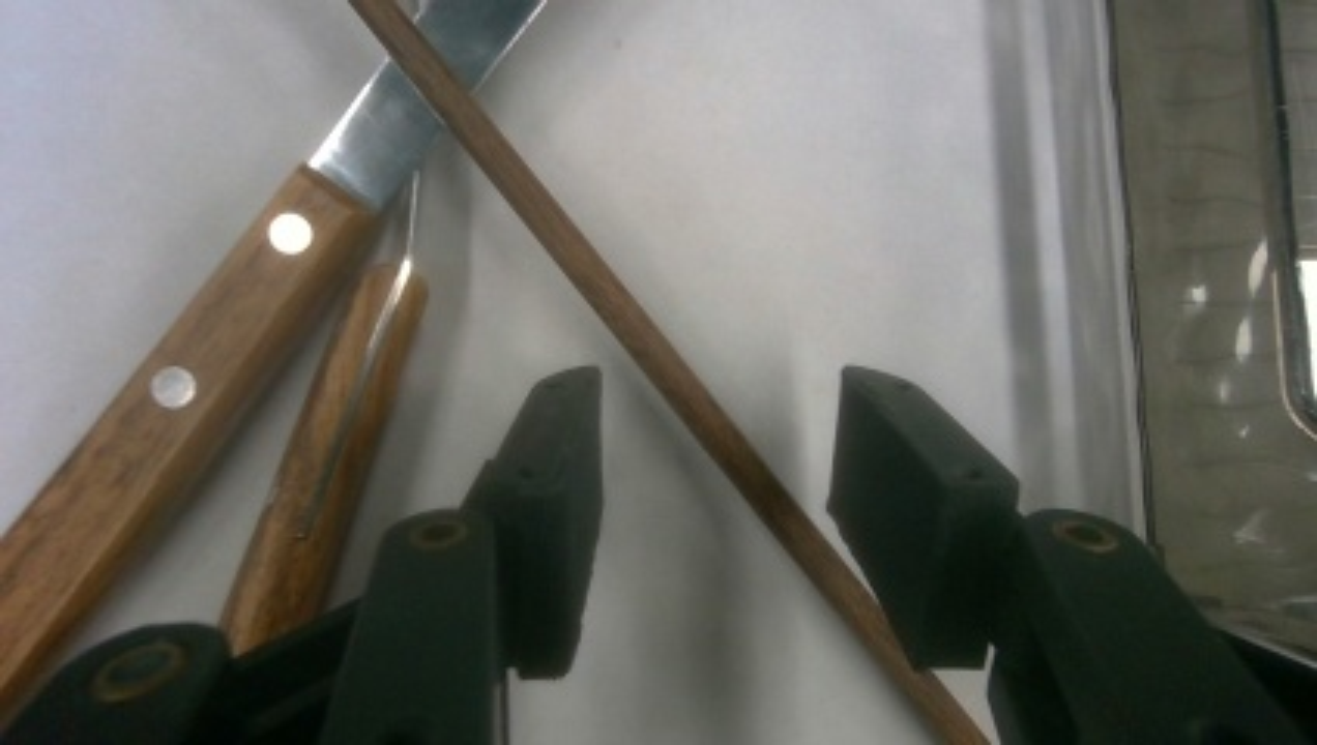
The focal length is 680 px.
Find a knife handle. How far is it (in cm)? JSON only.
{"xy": [122, 482], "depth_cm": 9.6}
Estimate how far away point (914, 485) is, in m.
0.074
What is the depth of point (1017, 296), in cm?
12.9
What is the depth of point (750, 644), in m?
0.119
